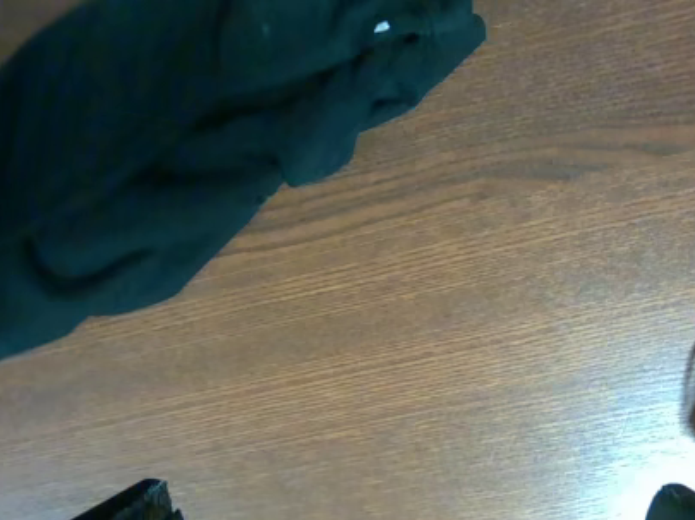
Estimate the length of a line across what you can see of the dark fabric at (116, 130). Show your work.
Actual span ≈ 14.2 cm
Edge pixels: (41, 32), (212, 256)
Span in pixels = √((212 - 41)² + (256 - 32)²) = 282 px
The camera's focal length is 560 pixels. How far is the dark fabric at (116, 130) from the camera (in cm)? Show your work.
Distance = focal length × actual span / span in pixels = 560 × 14.2 / 282 = 28.2 cm
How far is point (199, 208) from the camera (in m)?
0.278
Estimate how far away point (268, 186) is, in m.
0.281
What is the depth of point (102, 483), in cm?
30.6
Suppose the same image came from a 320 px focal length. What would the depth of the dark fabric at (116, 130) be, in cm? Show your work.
Distance = focal length × actual span / span in pixels = 320 × 14.2 / 282 = 16.1 cm
